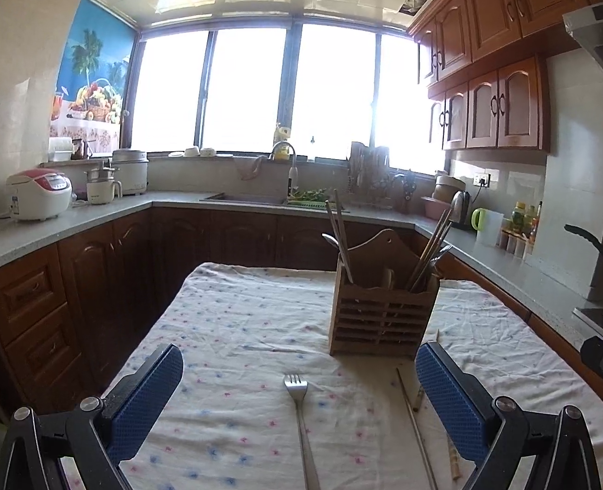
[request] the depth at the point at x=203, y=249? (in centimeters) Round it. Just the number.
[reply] 146
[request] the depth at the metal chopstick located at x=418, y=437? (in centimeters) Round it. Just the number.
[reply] 25
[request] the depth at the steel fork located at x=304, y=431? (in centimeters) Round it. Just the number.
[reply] 26
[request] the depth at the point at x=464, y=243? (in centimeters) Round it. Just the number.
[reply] 108
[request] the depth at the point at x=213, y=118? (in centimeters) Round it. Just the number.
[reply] 200
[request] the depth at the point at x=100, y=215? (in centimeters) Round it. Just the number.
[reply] 99
